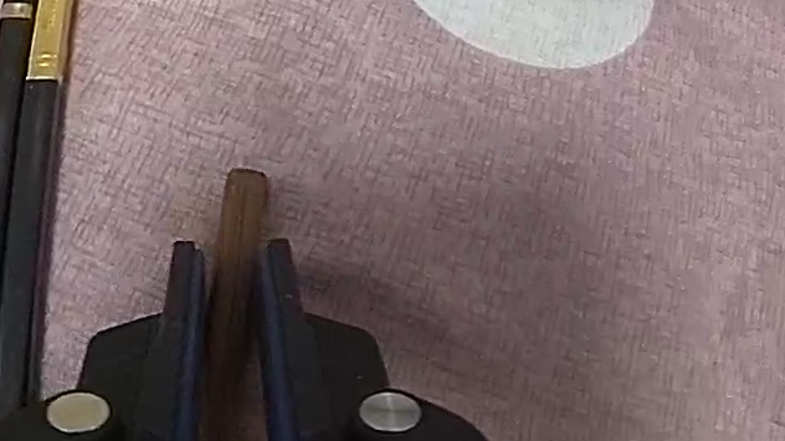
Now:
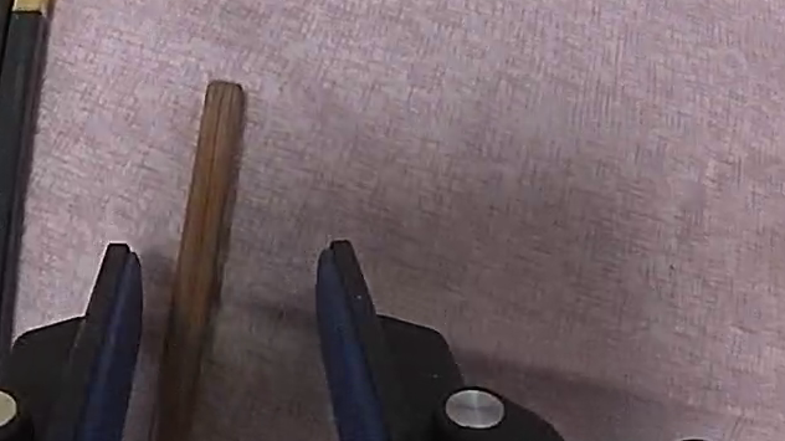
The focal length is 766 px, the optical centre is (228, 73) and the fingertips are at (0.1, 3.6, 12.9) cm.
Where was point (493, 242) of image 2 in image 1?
[543, 344]
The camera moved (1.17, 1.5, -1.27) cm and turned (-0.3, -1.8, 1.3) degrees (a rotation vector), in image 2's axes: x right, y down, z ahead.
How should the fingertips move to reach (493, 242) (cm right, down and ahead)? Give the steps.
Match in image 1: (543, 344)
Lens distortion: too large to triangulate
Depth by eye ≈ 13.3 cm
Right of the camera ≈ 4.9 cm
Down from the camera ≈ 3.1 cm
Offset = (right, down, depth) - fingertips = (4.9, 3.1, 13.3) - (0.1, 3.6, 12.9) = (4.8, -0.5, 0.4) cm
Would the fingertips close on that exact spot? maybe
